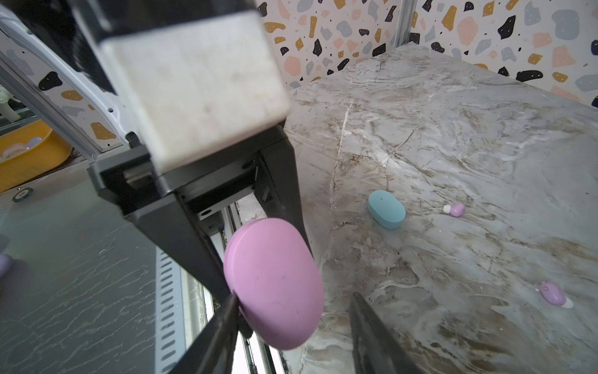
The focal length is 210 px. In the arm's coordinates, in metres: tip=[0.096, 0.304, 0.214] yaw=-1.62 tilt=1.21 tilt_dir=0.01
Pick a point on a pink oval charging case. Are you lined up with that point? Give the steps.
Pink oval charging case: pixel (272, 277)
Spot straight below the gripper: (295, 311)
Error right in the picture ≈ -0.007 m
Error up in the picture ≈ 0.010 m
Picture right, in the arm's axes = (cos(yaw), sin(yaw)) = (cos(-1.62), sin(-1.62)) = (-0.049, -0.999)
Picture up, in the arm's axes = (-sin(yaw), cos(yaw)) = (0.999, -0.049)
Move = error right × picture right + error up × picture up = -0.007 × (-0.049, -0.999) + 0.010 × (0.999, -0.049) = (0.010, 0.007) m
New position = tip + move = (0.096, 0.304) + (0.010, 0.007) = (0.106, 0.311) m
Length of the move = √(0.010² + 0.007²) = 0.012 m
Lined up (within 0.02 m)? 0.012 < 0.02, so yes
